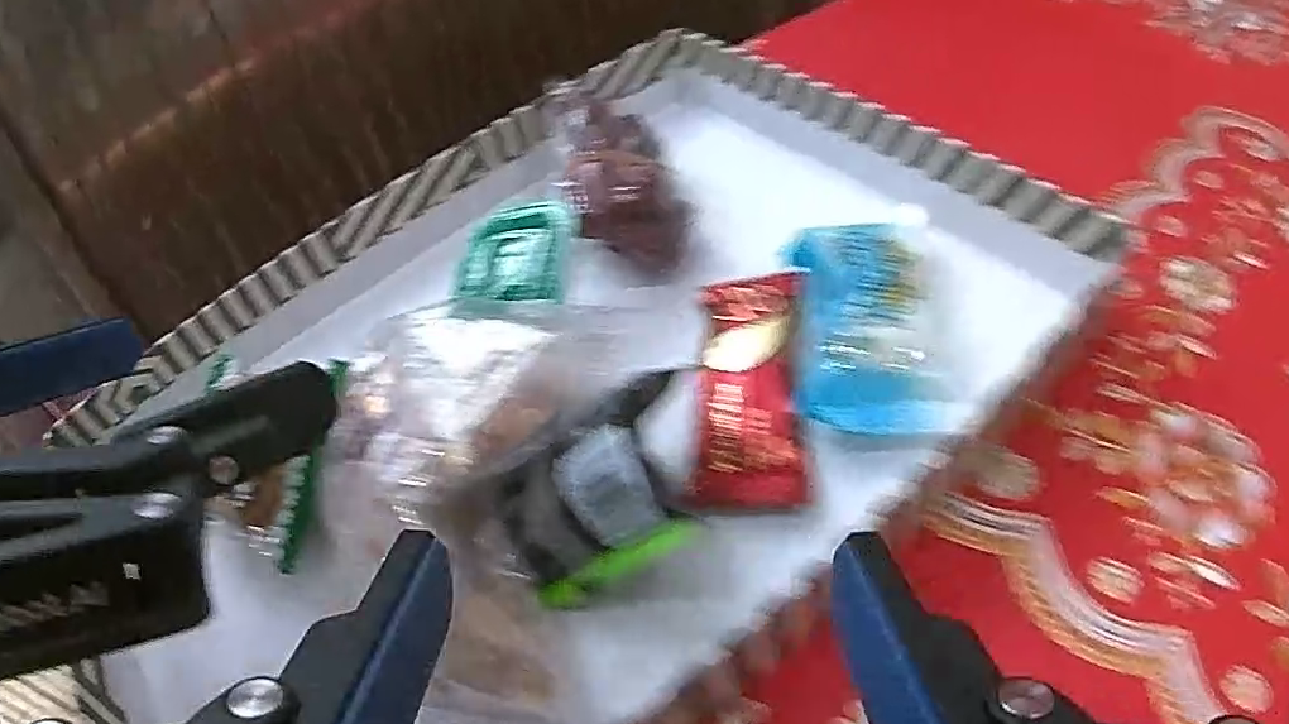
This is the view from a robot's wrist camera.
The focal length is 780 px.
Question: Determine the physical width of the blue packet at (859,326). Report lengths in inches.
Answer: about 1.7 in

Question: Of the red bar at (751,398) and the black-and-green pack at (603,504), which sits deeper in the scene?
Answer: the red bar

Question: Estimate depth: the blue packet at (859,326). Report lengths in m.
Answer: about 0.207 m

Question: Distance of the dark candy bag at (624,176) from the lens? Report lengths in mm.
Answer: about 255 mm

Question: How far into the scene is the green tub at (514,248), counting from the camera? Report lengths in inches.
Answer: about 9.6 in

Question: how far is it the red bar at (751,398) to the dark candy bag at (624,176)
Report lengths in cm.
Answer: about 8.8 cm

